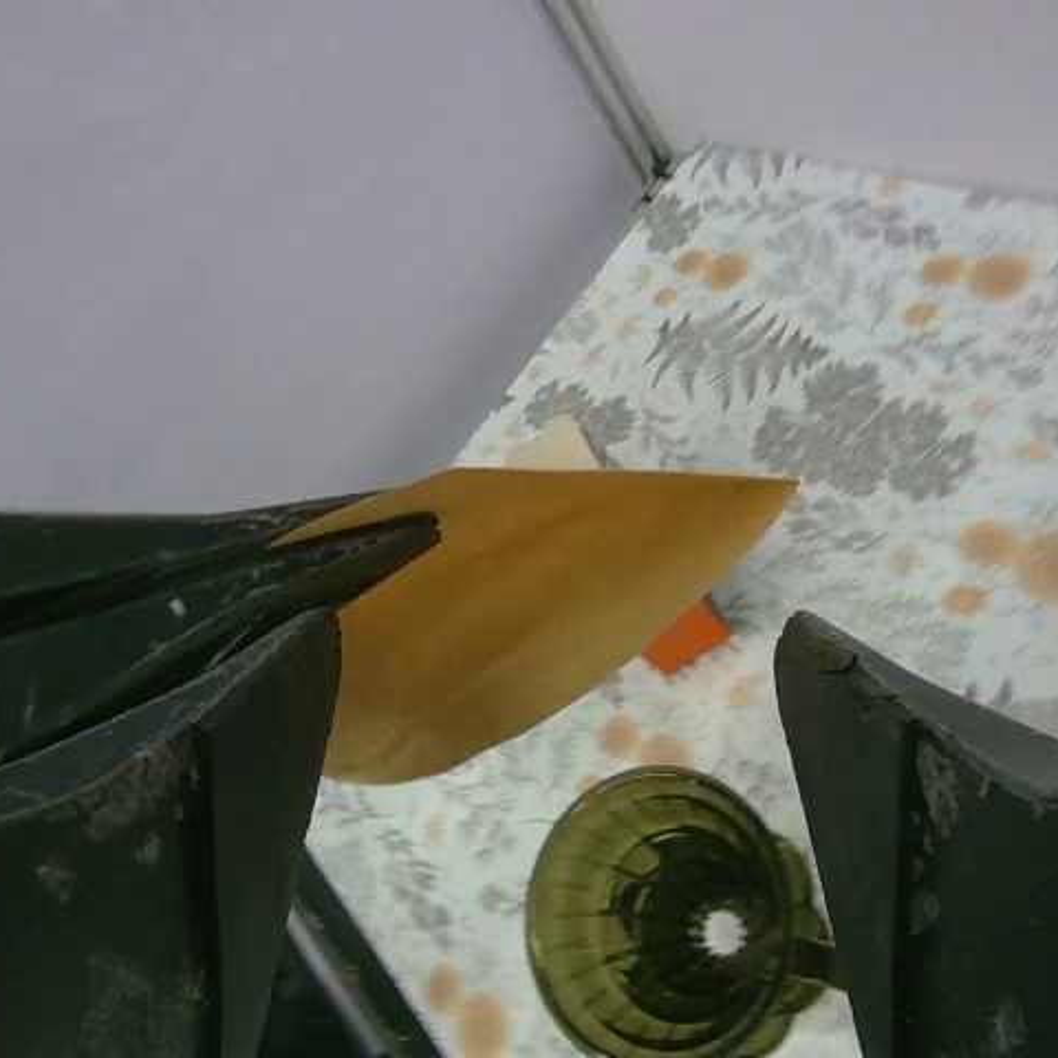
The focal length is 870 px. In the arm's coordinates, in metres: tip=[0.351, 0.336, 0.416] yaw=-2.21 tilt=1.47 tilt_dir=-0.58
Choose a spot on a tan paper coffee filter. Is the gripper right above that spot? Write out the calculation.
Tan paper coffee filter: at (558, 571)
Spot straight below the gripper: (943, 922)
Offset right in the picture ≈ -0.008 m
Offset up in the picture ≈ 0.022 m
Picture right, in the arm's axes = (cos(yaw), sin(yaw)) = (cos(-2.21), sin(-2.21)) = (-0.597, -0.803)
Picture up, in the arm's axes = (-sin(yaw), cos(yaw)) = (0.803, -0.597)
Move = offset right × picture right + offset up × picture up = -0.008 × (-0.597, -0.803) + 0.022 × (0.803, -0.597) = (0.022, -0.007) m
Target = tip + move = (0.351, 0.336) + (0.022, -0.007) = (0.373, 0.329) m
Length of the move = √(0.022² + (-0.007)²) = 0.023 m
Lined up (within 0.02 m)? 0.023 ≥ 0.02, so no
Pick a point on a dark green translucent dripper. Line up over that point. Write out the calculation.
Dark green translucent dripper: at (675, 926)
Spot straight below the gripper: (943, 922)
Offset right in the picture ≈ -0.089 m
Offset up in the picture ≈ -0.010 m
Picture right, in the arm's axes = (cos(yaw), sin(yaw)) = (cos(-2.21), sin(-2.21)) = (-0.597, -0.803)
Picture up, in the arm's axes = (-sin(yaw), cos(yaw)) = (0.803, -0.597)
Move = offset right × picture right + offset up × picture up = -0.089 × (-0.597, -0.803) + (-0.010) × (0.803, -0.597) = (0.045, 0.077) m
Target = tip + move = (0.351, 0.336) + (0.045, 0.077) = (0.396, 0.413) m
Length of the move = √(0.045² + 0.077²) = 0.089 m
Already lined up (within 0.02 m)? 0.089 ≥ 0.02, so no
